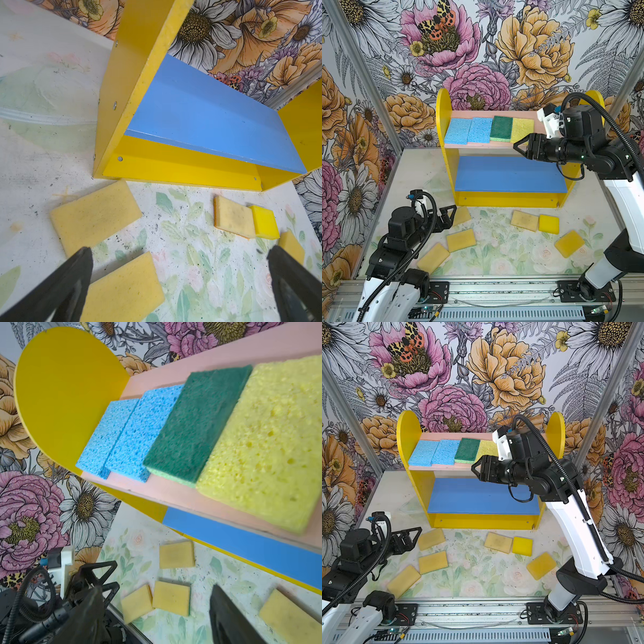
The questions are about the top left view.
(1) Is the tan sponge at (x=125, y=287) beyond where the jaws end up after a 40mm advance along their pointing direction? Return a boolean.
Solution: True
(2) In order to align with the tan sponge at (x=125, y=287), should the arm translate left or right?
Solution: Left
